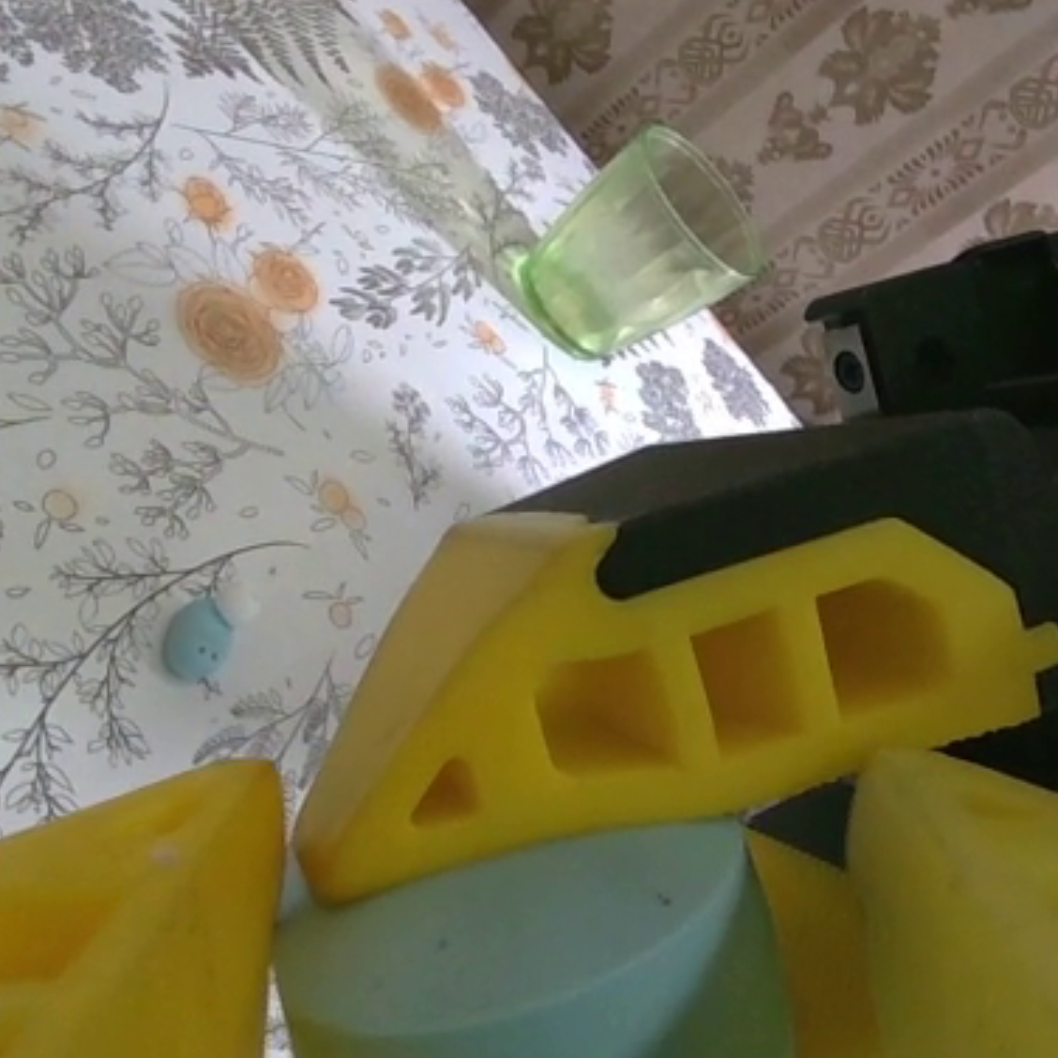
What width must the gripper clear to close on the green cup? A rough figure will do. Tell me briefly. Somewhere near 7 cm.
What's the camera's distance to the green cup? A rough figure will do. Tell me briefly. 47 cm.
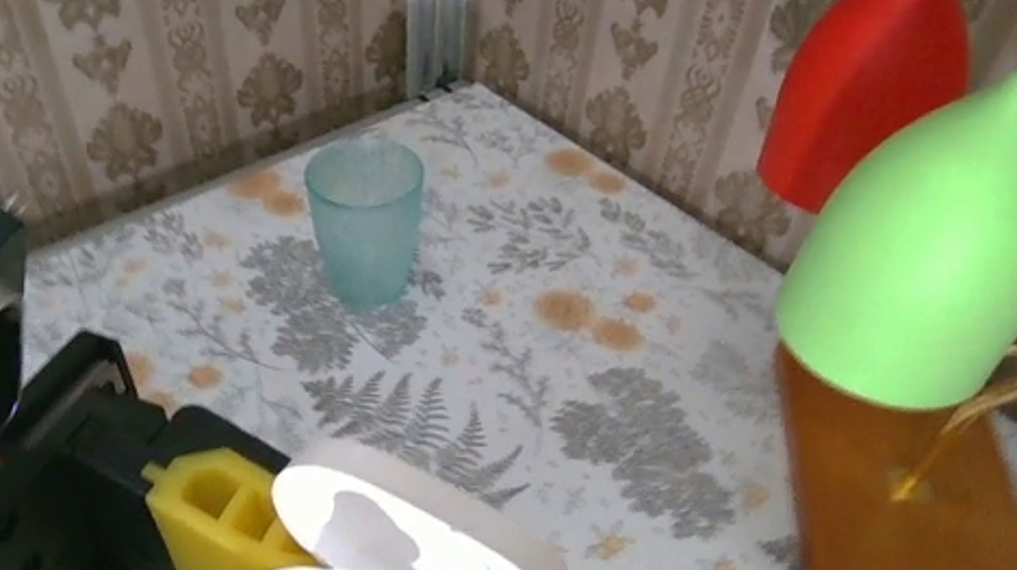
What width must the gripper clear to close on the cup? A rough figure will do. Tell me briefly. Somewhere near 7 cm.
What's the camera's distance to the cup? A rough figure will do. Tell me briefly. 56 cm.
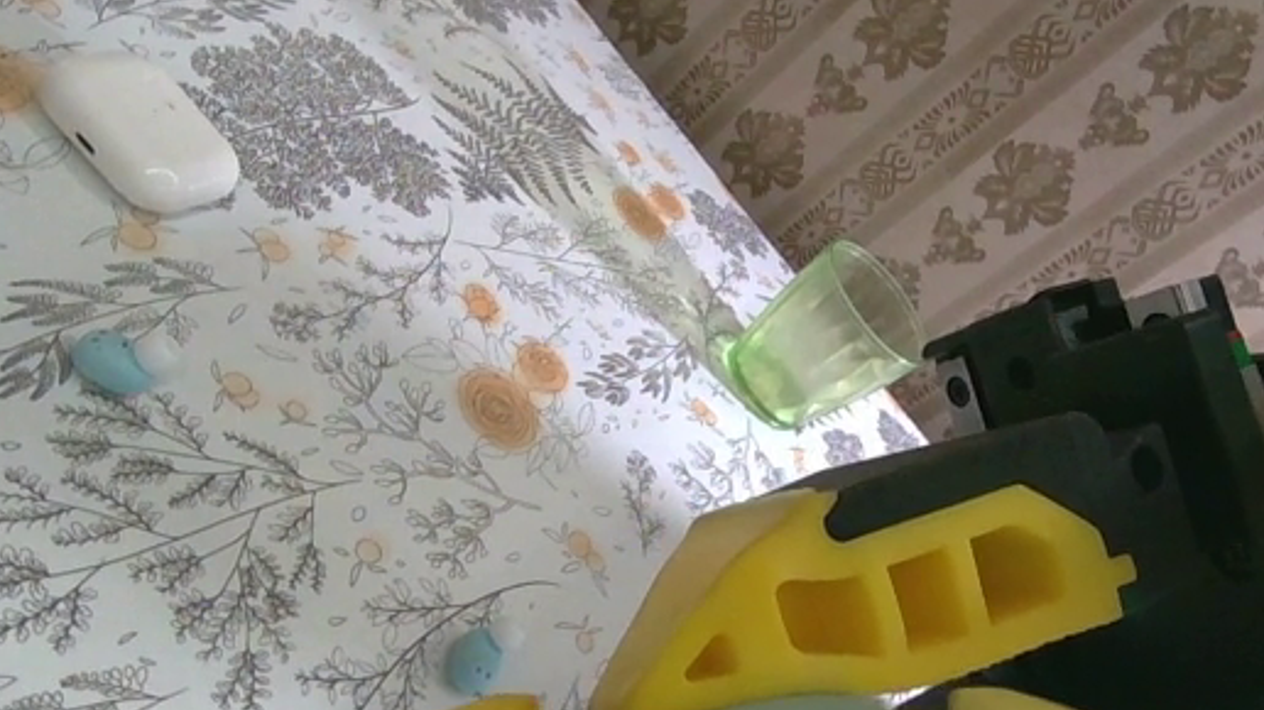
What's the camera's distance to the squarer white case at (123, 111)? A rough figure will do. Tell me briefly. 31 cm.
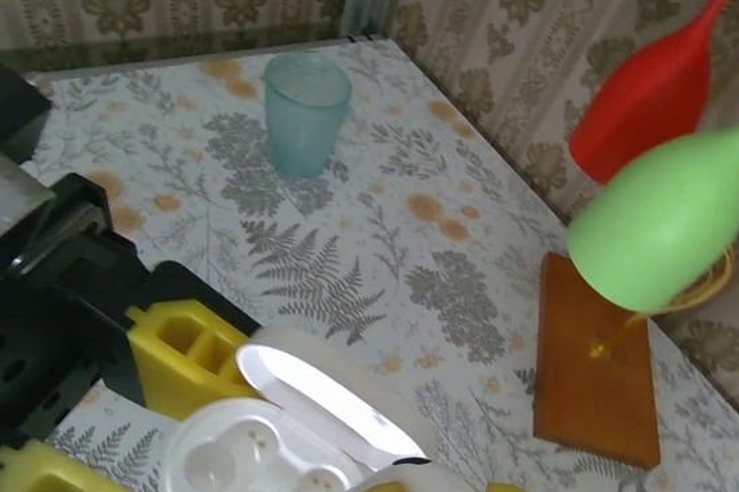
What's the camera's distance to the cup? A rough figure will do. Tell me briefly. 48 cm.
